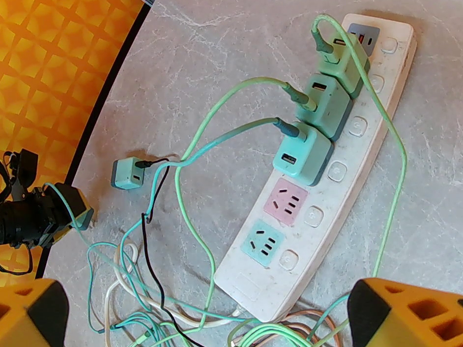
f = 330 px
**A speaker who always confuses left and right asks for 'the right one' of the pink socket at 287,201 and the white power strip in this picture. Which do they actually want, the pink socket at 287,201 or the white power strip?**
The pink socket.

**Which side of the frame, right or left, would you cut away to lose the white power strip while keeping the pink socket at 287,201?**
Right.

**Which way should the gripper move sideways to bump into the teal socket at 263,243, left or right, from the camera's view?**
Right.

